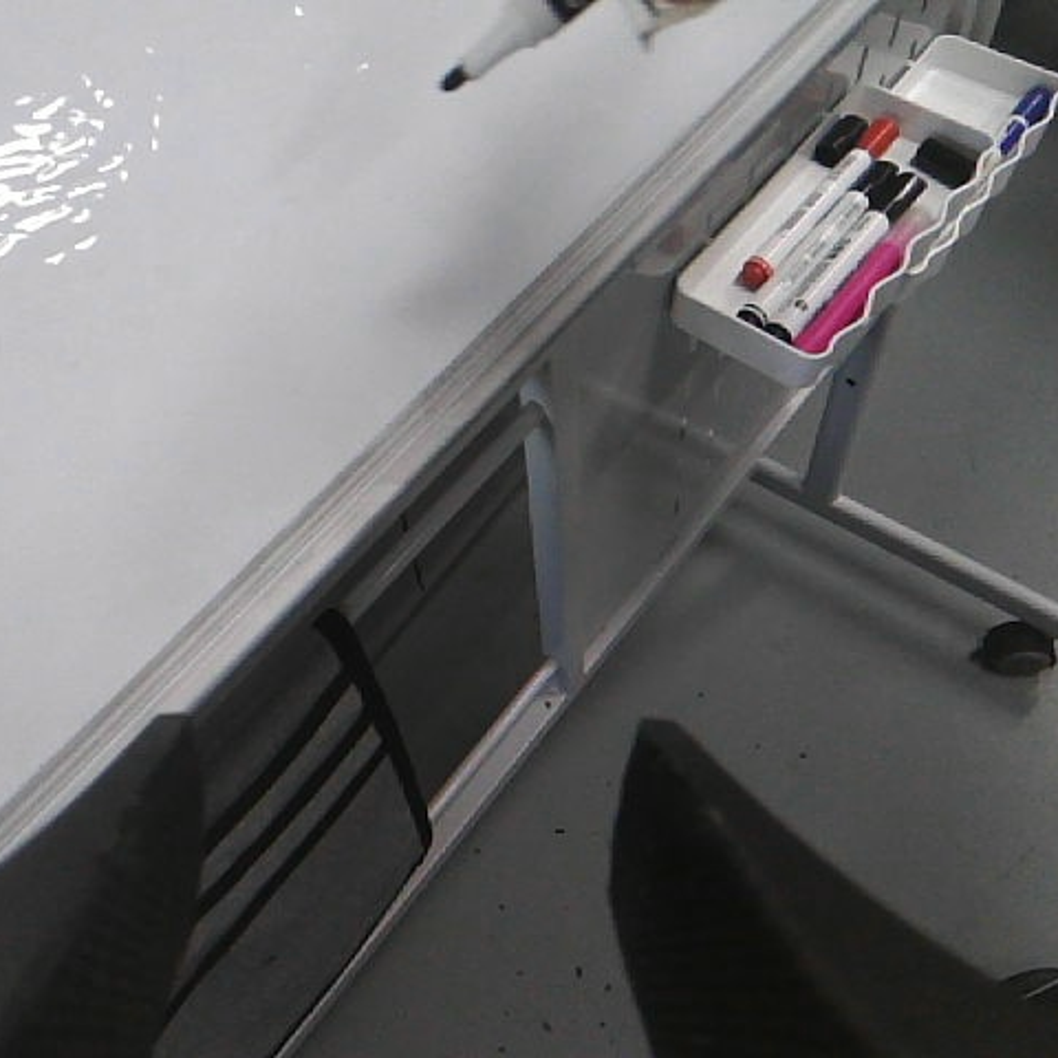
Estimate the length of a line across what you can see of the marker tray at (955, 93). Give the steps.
Real size ≈ 10.2 cm
Edge pixels: (806, 142), (940, 266)
Apparent size = √((940 - 806)² + (266 - 142)²) = 183 px
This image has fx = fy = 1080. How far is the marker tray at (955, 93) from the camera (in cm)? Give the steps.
Depth = focal length · real size / apparent size = 1080 · 10.2 / 183 = 60.2 cm
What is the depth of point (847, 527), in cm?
117.6
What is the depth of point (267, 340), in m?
0.319
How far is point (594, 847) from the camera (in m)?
1.075
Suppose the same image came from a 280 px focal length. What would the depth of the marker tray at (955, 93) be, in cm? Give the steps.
Depth = focal length · real size / apparent size = 280 · 10.2 / 183 = 15.6 cm
